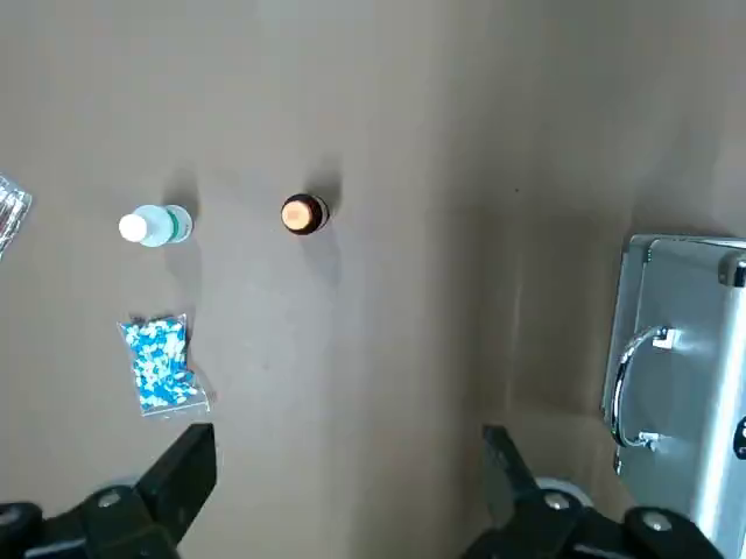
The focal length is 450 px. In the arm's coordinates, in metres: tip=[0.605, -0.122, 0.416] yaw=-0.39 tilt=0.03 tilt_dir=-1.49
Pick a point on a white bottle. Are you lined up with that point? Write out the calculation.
White bottle: pixel (152, 226)
Where the gripper would land: (369, 276)
Gap right in the image ≈ -0.228 m
Gap up in the image ≈ 0.064 m
Image right, in the arm's axes = (cos(yaw), sin(yaw)) = (cos(-0.39), sin(-0.39)) = (0.925, -0.380)
Image up, in the arm's axes = (-sin(yaw), cos(yaw)) = (0.380, 0.925)
Move = gap right * image right + gap up * image up = -0.228 * (0.925, -0.380) + 0.064 * (0.380, 0.925) = (-0.187, 0.146) m
Goal = tip + move = (0.605, -0.122) + (-0.187, 0.146) = (0.418, 0.024) m
Length of the move = sqrt((-0.187)^2 + 0.146^2) = 0.237 m
Lined up (within 0.02 m)? 0.237 >= 0.02, so no
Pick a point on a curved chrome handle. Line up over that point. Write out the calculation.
Curved chrome handle: pixel (659, 334)
Where the gripper would land: (369, 276)
Gap right in the image ≈ 0.251 m
Gap up in the image ≈ -0.027 m
Image right, in the arm's axes = (cos(yaw), sin(yaw)) = (cos(-0.39), sin(-0.39)) = (0.925, -0.380)
Image up, in the arm's axes = (-sin(yaw), cos(yaw)) = (0.380, 0.925)
Move = gap right * image right + gap up * image up = 0.251 * (0.925, -0.380) + (-0.027) * (0.380, 0.925) = (0.222, -0.120) m
Goal = tip + move = (0.605, -0.122) + (0.222, -0.120) = (0.827, -0.242) m
Length of the move = sqrt(0.222^2 + (-0.120)^2) = 0.252 m
Lined up to begin with (within 0.02 m)? 0.252 >= 0.02, so no
